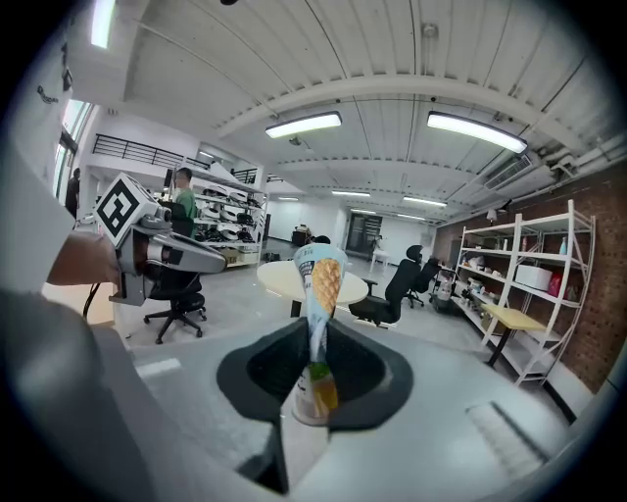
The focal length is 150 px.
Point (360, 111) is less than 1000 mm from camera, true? no
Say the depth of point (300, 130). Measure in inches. roughly 65.7 in
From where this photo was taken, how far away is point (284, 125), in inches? roughly 63.2 in
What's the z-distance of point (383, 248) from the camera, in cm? roughly 518.8 cm
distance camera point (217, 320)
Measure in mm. roughly 1316 mm
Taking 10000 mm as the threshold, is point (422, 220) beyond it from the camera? no
